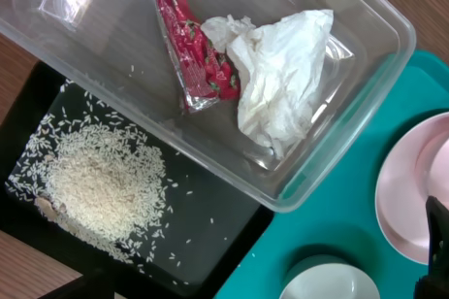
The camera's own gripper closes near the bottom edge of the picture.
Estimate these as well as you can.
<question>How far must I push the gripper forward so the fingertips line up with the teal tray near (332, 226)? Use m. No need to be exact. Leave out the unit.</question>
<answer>0.25</answer>
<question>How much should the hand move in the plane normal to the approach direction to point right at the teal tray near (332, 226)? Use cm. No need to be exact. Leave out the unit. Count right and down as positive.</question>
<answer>[+8, +15]</answer>
